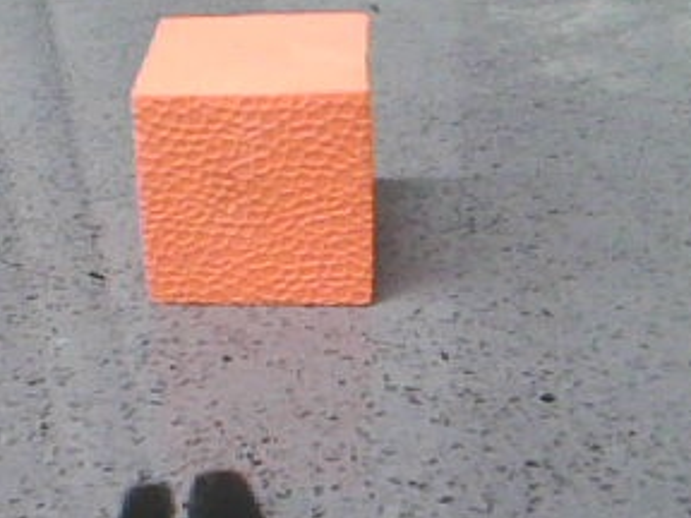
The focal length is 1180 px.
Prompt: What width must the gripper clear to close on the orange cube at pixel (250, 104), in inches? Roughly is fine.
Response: Roughly 2 in

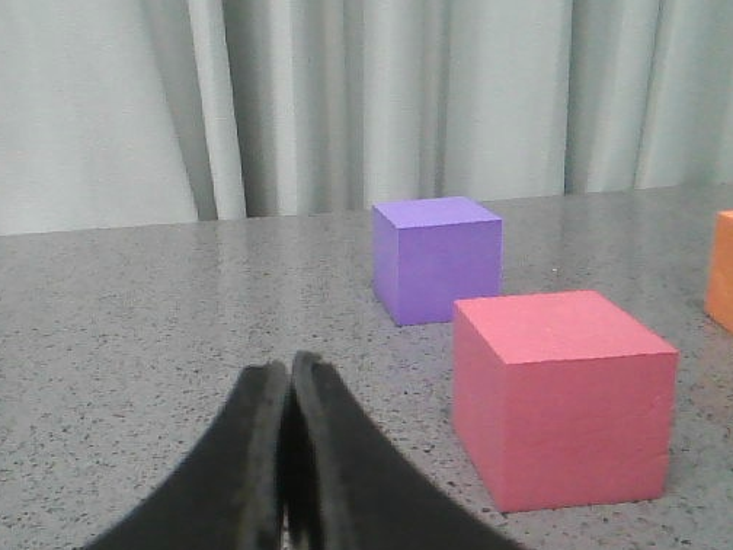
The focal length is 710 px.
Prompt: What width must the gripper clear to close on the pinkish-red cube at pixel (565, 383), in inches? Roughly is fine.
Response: Roughly 3 in

